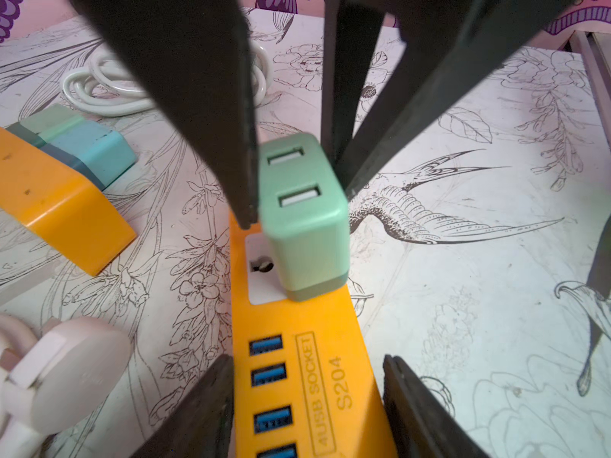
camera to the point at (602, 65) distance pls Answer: Around 26.1 centimeters.
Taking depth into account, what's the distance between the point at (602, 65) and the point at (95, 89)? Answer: That's roughly 52.9 centimeters.
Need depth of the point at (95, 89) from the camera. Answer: Around 26.4 centimeters.
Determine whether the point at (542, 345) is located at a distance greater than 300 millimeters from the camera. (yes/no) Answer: No
